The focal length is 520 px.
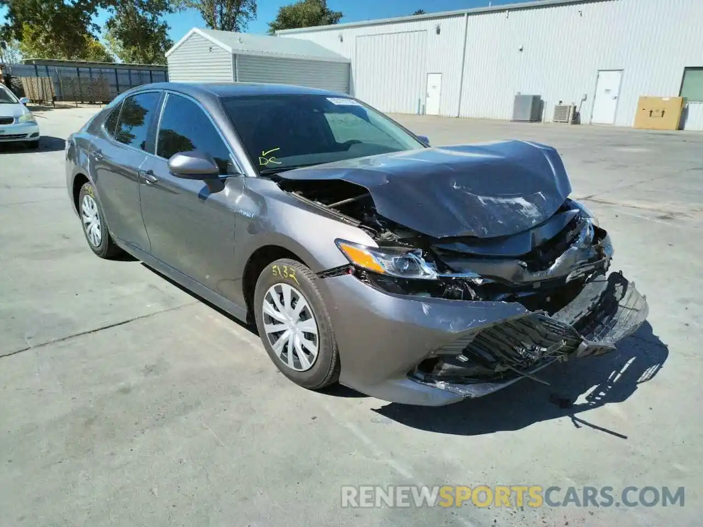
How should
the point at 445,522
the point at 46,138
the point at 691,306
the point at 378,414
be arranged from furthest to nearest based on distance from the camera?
the point at 46,138
the point at 691,306
the point at 378,414
the point at 445,522

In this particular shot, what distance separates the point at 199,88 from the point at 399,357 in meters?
2.49

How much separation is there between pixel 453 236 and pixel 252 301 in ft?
4.51

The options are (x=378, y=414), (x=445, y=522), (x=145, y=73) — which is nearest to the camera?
(x=445, y=522)

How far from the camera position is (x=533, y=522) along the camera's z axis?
2088 millimetres

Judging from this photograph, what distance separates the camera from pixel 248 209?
3000mm

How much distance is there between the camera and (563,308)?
2.77 meters

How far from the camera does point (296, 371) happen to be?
115 inches

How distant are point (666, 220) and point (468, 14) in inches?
978

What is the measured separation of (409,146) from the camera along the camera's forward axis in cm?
404

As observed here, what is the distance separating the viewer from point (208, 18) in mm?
50938

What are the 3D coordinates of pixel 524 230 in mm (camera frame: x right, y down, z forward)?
(910, -175, 2732)

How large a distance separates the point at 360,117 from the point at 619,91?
23537 mm

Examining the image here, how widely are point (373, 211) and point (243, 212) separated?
79cm

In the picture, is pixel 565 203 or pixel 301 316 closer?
pixel 301 316

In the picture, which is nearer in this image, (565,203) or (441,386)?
(441,386)

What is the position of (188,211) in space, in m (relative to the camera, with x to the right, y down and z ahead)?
(-1.08, -0.35, 3.45)

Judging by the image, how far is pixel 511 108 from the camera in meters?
26.9

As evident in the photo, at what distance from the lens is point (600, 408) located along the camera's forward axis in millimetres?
2795

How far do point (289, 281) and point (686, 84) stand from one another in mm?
24682

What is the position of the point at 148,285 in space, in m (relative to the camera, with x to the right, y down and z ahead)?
(-1.76, 0.19, 4.48)

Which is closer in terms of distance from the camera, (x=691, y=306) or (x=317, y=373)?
(x=317, y=373)

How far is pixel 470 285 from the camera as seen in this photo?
8.16 ft
